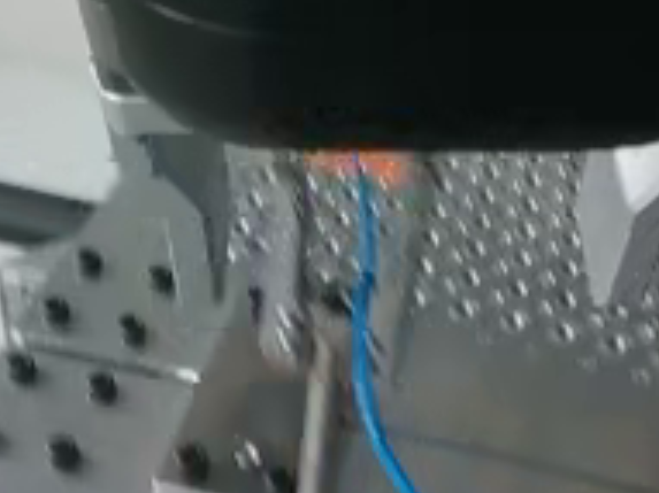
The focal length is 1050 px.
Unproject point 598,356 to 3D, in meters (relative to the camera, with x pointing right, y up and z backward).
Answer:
(0.105, -0.043, -0.410)

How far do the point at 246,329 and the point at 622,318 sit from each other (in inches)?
6.03

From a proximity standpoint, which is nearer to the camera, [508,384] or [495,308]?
[508,384]

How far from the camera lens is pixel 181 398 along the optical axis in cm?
37.4

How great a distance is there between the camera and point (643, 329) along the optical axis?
425mm

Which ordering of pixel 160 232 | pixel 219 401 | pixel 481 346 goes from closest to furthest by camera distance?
1. pixel 219 401
2. pixel 481 346
3. pixel 160 232

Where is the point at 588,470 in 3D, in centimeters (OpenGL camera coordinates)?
(9.0, -7.8, -36.6)

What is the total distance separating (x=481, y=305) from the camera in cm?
42.6

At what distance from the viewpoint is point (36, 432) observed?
358mm

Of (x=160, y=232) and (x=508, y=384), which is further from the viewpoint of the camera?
(x=160, y=232)

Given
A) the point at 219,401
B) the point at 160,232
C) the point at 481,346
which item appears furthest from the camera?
the point at 160,232

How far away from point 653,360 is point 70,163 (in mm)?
1346

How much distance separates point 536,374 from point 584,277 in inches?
2.56

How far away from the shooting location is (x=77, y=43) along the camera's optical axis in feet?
5.72

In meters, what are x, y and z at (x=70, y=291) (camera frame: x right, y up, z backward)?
(-0.101, -0.017, -0.410)

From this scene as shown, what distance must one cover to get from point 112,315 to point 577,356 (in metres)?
0.18

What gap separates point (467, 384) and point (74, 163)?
1.33 meters

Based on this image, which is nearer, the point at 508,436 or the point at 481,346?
the point at 508,436

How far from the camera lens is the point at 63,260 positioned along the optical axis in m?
0.42

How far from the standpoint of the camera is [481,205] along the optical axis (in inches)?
18.81

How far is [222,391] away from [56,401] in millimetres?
58

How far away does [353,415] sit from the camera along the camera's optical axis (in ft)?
1.23

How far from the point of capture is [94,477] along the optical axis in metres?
0.35
